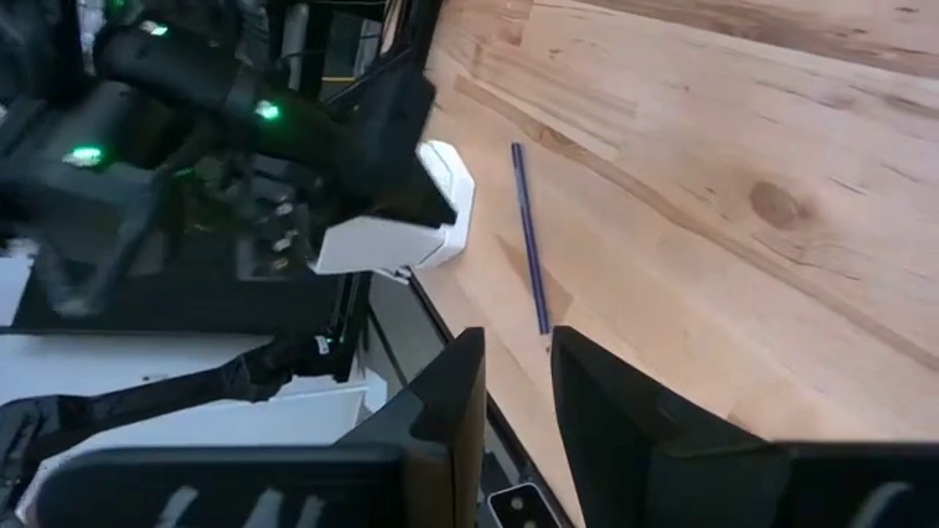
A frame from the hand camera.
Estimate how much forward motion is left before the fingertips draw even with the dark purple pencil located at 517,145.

About 31.9 cm.

